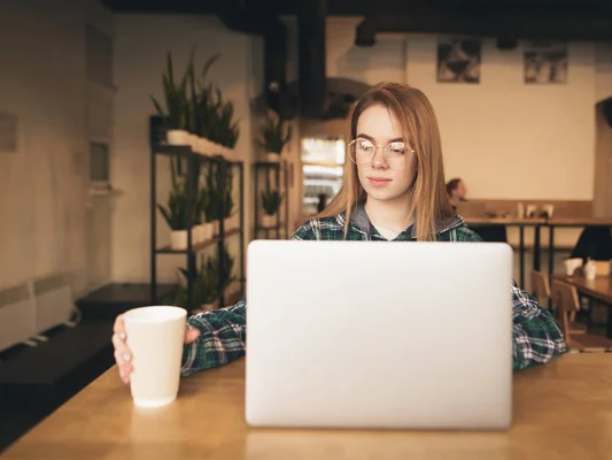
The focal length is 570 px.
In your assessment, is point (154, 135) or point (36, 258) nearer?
point (36, 258)

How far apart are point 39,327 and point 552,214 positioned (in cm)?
593

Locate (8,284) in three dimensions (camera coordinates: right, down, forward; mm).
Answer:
(-1983, 364, 3826)

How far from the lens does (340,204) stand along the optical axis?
1448mm

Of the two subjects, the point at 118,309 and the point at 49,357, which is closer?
the point at 49,357

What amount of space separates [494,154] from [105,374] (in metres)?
7.00

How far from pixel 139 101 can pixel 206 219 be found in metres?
1.96

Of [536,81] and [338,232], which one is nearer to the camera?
[338,232]

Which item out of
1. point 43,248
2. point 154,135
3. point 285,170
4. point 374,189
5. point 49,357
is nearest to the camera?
point 374,189

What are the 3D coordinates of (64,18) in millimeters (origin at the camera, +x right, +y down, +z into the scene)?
(-1951, -1706, 4636)

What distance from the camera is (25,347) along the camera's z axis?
381 cm

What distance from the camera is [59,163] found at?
451 centimetres

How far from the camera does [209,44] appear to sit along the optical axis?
590 cm

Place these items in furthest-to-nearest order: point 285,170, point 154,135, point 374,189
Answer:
point 285,170, point 154,135, point 374,189

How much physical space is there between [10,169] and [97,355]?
4.48 feet

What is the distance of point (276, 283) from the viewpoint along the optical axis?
76 centimetres

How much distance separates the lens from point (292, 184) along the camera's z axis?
8.71 m

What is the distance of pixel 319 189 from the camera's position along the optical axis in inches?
371

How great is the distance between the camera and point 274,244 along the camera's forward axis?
0.76m

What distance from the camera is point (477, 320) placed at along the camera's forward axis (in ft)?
2.50

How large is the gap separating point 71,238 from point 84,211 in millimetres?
354

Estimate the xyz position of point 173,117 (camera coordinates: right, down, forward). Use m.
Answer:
(-0.88, -0.74, 3.79)

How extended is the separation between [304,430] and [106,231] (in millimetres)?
5212
